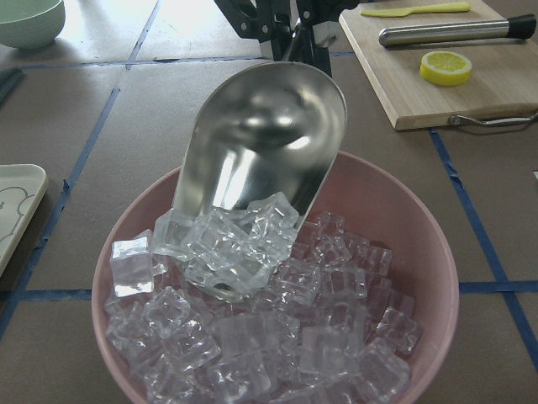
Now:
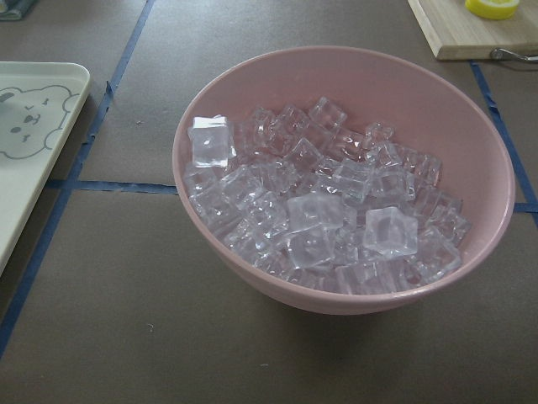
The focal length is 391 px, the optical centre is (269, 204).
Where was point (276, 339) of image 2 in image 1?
out of view
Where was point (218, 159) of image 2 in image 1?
[140, 283]
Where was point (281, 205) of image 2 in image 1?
[213, 326]
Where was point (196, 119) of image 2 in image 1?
[116, 244]
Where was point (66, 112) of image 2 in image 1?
[20, 215]
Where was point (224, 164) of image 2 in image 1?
[148, 287]
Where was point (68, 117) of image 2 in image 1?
[21, 220]
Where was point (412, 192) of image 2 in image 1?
[363, 289]
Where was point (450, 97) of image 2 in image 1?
[393, 186]
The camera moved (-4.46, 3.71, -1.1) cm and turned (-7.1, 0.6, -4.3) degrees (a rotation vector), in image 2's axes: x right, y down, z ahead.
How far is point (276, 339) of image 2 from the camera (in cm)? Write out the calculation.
Same point in image 1: out of view, so can't triangulate
Depth ≈ 26.4 cm
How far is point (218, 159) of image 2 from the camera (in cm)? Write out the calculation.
Same point in image 1: (140, 283)
Lens distortion: small
Without the rotation = (140, 283) rotated by (7.1, -0.6, 4.3) degrees = (134, 224)
Shift in x = 134 - 218 = -84 px
Pixels from centre = 134 - 269 = -135 px
Depth = (focal length * move right - pixels from centre * move ahead) / shift = (391 * (-4.46) - (-135) * (-1.1)) / (-84) = (-1743.86 - 148.5) / (-84) = -1892.36 / (-84) = 22.5 cm
